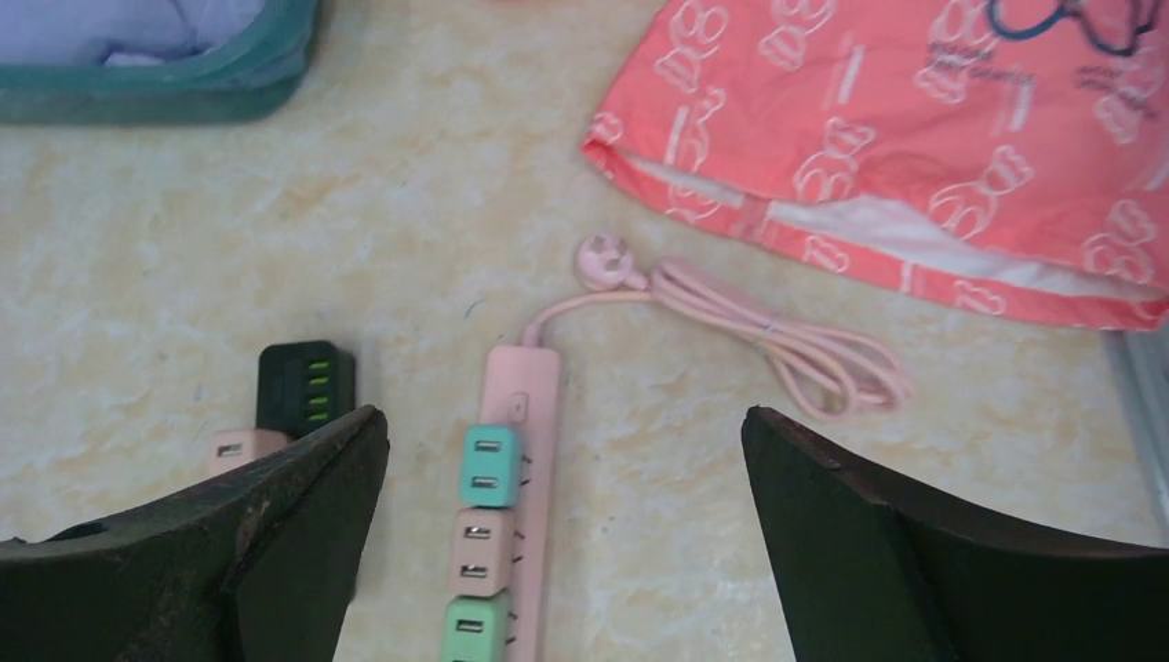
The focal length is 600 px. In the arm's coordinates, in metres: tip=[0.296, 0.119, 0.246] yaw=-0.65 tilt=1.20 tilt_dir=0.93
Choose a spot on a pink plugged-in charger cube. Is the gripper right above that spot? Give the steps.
Pink plugged-in charger cube: at (241, 447)
Spot straight below the gripper: (582, 489)
Gap right in the image ~ -0.174 m
Gap up in the image ~ 0.014 m
Image right, in the arm's axes = (cos(yaw), sin(yaw)) = (cos(-0.65), sin(-0.65)) = (0.796, -0.605)
Image up, in the arm's axes = (-sin(yaw), cos(yaw)) = (0.605, 0.796)
Move = gap right * image right + gap up * image up = -0.174 * (0.796, -0.605) + 0.014 * (0.605, 0.796) = (-0.130, 0.116) m
New position = tip + move = (0.296, 0.119) + (-0.130, 0.116) = (0.166, 0.235) m
Distance to move = sqrt((-0.130)**2 + 0.116**2) = 0.174 m
Lined up (within 0.02 m)? 0.174 >= 0.02, so no
